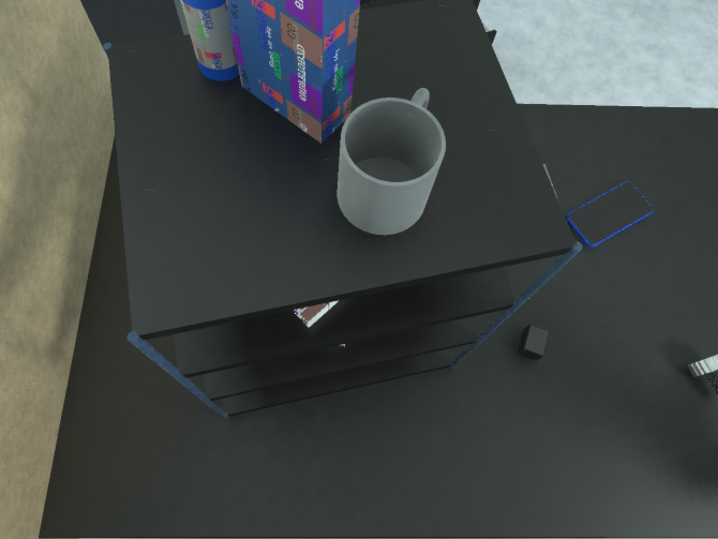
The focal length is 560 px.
**How far into the scene is the bolt at pixel (713, 375), counting from the camera? Reply in plain English.**
The depth of the bolt at pixel (713, 375) is 89.4 cm.

**Please identify which of the block at pixel (533, 342) and the surface at (6, 194) is nearest the camera. Reply in plain English.**
Of the block at pixel (533, 342) and the surface at (6, 194), the lower depth value goes to the surface at (6, 194).

**The phone at pixel (609, 214) further away than the surface at (241, 77)? (yes/no)**
yes

**Of the surface at (559, 163) and the mug at pixel (389, 155), which has the smaller depth? Reply in plain English.**
Depth-wise, of the surface at (559, 163) and the mug at pixel (389, 155), the nearer is the mug at pixel (389, 155).

